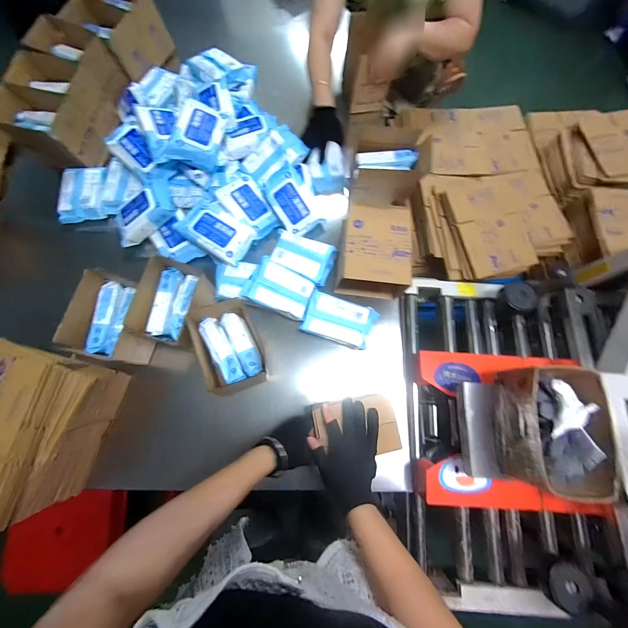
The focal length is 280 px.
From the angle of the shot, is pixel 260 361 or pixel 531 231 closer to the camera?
pixel 260 361

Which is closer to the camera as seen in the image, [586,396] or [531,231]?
[586,396]

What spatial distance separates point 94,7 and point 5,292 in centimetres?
88.7

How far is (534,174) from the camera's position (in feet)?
3.12

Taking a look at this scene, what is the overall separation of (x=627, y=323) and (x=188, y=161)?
41.02 inches

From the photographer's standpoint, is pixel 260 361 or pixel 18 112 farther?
pixel 18 112

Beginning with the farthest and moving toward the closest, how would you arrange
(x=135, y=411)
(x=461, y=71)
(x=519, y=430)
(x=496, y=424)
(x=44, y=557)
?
(x=461, y=71), (x=44, y=557), (x=135, y=411), (x=496, y=424), (x=519, y=430)

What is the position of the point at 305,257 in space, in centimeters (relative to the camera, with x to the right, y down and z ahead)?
(-2.0, -14.1, 69.5)

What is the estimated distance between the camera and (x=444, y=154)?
88.2 centimetres

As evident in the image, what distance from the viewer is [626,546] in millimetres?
470

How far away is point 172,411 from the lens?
26.21 inches

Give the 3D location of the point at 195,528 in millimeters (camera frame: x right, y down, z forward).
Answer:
(-143, 259, 337)

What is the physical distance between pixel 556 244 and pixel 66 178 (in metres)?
1.44

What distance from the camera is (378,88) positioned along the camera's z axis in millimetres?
860

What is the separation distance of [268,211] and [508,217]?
66.2 centimetres

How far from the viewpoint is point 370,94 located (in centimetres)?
86.9

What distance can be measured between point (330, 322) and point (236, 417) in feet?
1.07

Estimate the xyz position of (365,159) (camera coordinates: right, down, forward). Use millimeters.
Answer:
(129, -387, 699)

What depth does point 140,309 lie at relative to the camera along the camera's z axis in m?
0.56

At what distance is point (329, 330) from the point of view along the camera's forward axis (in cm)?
64.8

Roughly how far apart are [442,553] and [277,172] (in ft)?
3.46

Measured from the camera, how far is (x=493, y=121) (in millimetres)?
967

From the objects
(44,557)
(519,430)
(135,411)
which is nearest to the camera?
(519,430)
